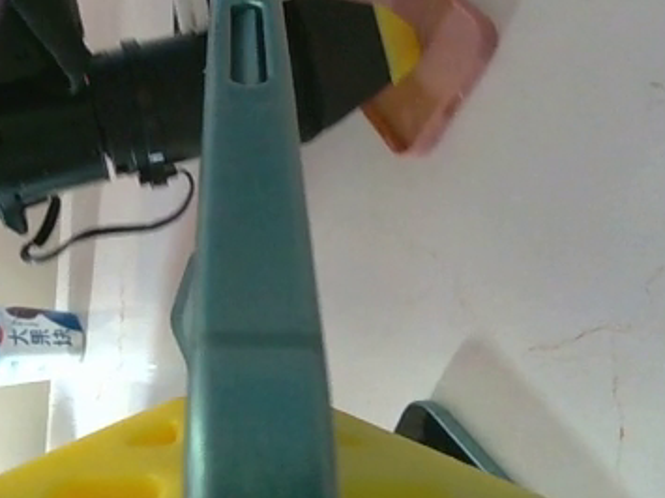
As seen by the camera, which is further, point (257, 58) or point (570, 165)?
point (570, 165)

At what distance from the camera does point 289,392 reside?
56 millimetres

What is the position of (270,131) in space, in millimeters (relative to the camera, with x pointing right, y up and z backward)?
(-6, 12, -73)

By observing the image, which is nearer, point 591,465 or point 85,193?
point 591,465

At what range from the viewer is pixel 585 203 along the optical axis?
28.3 cm

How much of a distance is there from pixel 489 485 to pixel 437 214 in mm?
272

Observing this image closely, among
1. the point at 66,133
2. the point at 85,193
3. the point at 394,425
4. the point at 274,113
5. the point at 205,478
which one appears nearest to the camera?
the point at 205,478

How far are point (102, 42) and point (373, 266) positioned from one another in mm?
492

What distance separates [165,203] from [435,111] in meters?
0.297

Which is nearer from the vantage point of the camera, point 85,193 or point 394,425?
point 394,425

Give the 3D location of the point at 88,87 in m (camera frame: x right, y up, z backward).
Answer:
(-0.098, 0.065, -0.284)

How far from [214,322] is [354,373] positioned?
0.330 meters

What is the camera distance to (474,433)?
322mm

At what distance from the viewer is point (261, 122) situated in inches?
2.90

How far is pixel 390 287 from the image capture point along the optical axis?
365mm

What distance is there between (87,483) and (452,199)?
0.277 meters

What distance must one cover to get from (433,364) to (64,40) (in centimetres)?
20.9

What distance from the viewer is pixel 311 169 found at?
1.376 ft

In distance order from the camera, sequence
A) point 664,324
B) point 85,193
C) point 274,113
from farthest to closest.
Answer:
point 85,193 → point 664,324 → point 274,113

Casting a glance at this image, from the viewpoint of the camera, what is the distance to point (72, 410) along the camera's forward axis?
2.411 feet

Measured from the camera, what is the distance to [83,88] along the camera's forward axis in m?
0.284

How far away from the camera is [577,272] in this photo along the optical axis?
0.933 ft

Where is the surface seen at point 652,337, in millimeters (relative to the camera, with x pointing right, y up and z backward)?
(105, -29, -262)
